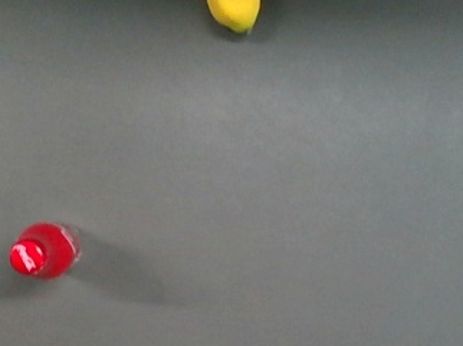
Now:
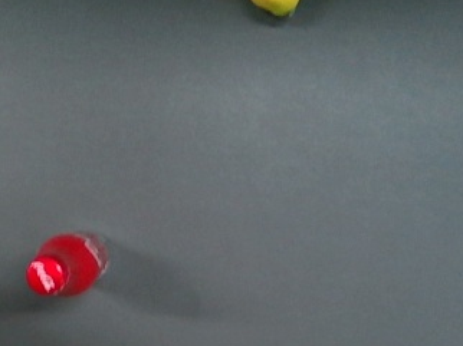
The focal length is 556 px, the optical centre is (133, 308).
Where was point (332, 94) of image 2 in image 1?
[285, 103]
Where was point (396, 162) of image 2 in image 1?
[340, 167]
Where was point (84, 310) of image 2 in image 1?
[57, 296]
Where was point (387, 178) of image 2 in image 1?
[333, 181]
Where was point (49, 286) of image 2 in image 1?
[30, 266]
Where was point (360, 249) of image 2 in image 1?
[308, 243]
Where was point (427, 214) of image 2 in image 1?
[368, 214]
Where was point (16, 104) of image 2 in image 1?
out of view
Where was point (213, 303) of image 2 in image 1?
[176, 291]
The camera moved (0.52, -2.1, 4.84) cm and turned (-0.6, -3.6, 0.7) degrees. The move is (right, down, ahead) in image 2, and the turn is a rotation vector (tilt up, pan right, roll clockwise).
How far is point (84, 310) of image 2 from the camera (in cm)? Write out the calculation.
Same point in image 1: (57, 296)
Lens distortion: small
With the camera's turn undone = (57, 296) rotated by (0.6, 3.6, -0.7) degrees = (92, 291)
Parallax in y = 291 − 310 = -19 px
Pixels from centre = 291 − 308 = -17 px
Depth = (focal length × move down − pixels from centre × move ahead) ÷ parallax = (556 × (-2.1) − (-17) × 4.84) ÷ (-19) = (-1167.6 − (-82.28)) ÷ (-19) = -1085.32 ÷ (-19) = 57.1 cm
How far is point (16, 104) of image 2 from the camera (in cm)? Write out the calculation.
Same point in image 1: out of view, so can't triangulate
Depth by eye ≈ 54.9 cm
